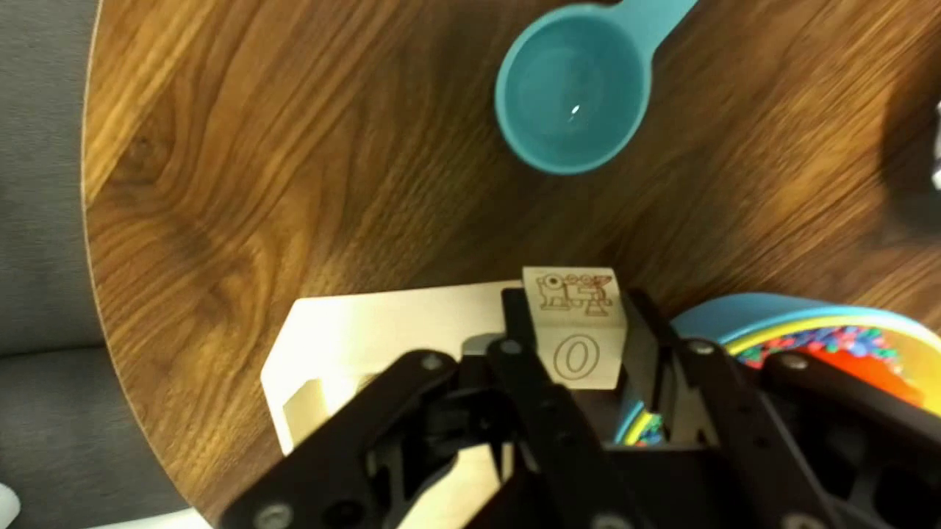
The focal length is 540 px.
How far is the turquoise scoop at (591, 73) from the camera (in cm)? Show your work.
Real size: about 5.8 cm
Opposite edges: (517, 39), (648, 99)
Apparent size = sqrt((648 - 517)^2 + (99 - 39)^2) = 144 px
Depth = focal length * real size / apparent size = 540 * 5.8 / 144 = 21.8 cm
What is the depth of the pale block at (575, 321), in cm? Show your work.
Real size: about 3.8 cm
Opposite edges: (575, 268), (575, 388)
Apparent size = 388 - 268 = 120 px
Depth = focal length * real size / apparent size = 540 * 3.8 / 120 = 17.1 cm
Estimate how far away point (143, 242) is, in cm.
26.5
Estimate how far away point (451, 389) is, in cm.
11.7
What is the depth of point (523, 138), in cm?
22.0
